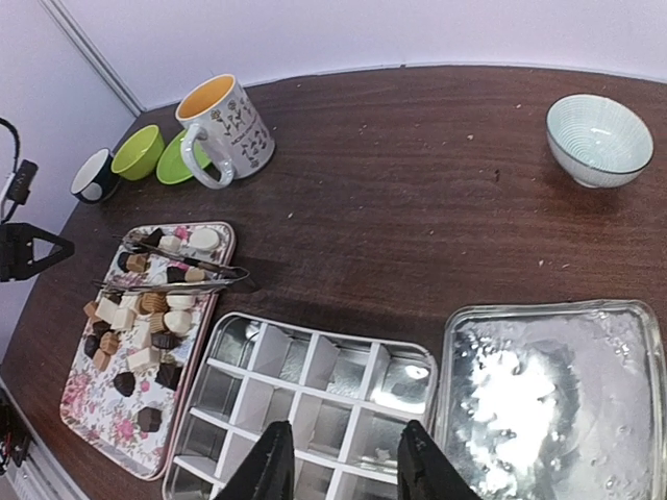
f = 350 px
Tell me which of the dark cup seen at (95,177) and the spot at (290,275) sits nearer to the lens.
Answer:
the spot at (290,275)
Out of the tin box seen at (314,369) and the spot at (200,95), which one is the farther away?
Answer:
the spot at (200,95)
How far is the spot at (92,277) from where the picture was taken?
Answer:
475 millimeters
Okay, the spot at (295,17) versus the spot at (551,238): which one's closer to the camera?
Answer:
the spot at (551,238)
